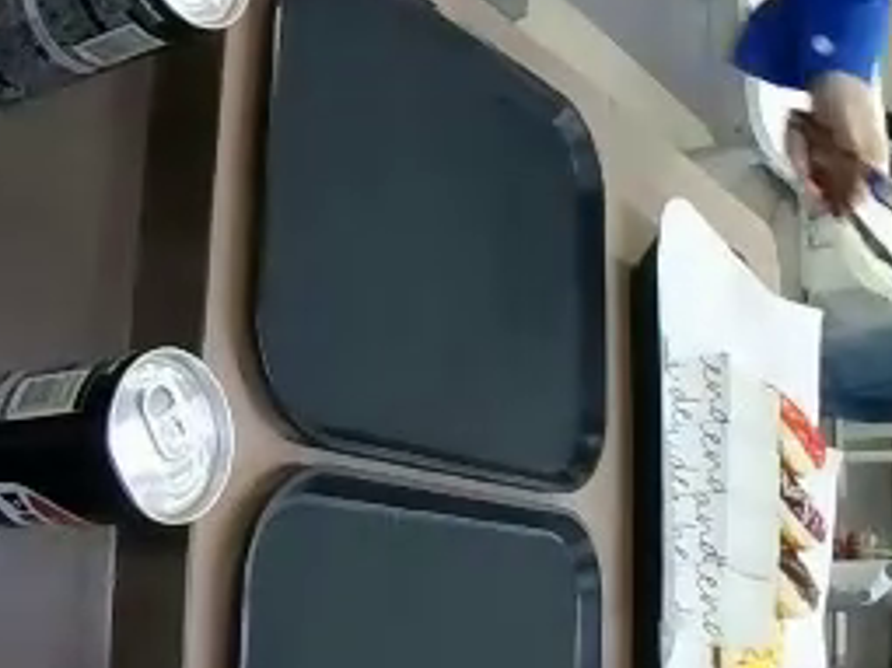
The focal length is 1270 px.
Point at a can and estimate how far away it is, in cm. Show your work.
Pixel: (124, 442)
Endpoints: (62, 368), (62, 522)
Size in pixels = 522 - 368 = 154 px
Real size: about 4.6 cm
Depth = focal length * real size / size in pixels = 1270 * 4.6 / 154 = 37.9 cm
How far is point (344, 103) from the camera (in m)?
0.65
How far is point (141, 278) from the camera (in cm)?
52.3
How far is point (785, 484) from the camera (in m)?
1.00
